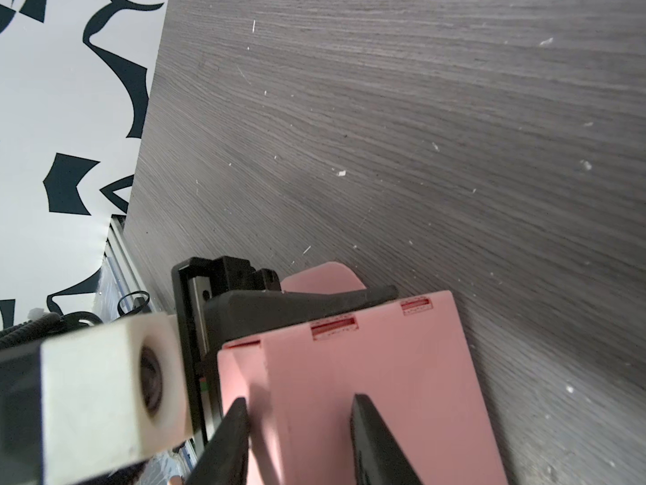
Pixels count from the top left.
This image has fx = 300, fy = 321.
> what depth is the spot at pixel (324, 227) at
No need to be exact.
21 cm
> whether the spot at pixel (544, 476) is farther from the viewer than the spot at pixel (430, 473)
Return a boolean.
True
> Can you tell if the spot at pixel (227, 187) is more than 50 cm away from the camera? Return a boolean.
False
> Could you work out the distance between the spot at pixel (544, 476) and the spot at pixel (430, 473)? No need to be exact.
6 cm
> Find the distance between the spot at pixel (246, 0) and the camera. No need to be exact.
28 cm
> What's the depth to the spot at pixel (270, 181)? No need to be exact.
25 cm
